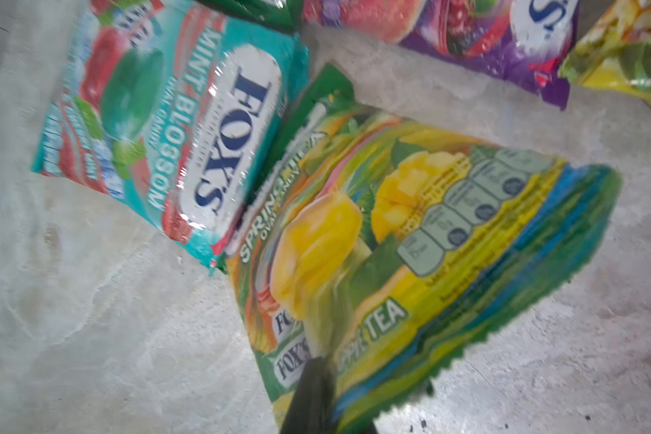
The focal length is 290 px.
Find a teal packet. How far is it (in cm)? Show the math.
Location: (171, 116)
Edges: (64, 70), (264, 156)
Size in the image = √((264 − 64)² + (156 − 70)²) = 218 px
Real size ≈ 13.0 cm
Depth = focal length × real size / size in the image = 290 × 13.0 / 218 = 17.3 cm
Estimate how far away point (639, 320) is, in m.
0.172
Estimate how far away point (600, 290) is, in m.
0.173
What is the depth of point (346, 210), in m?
0.111
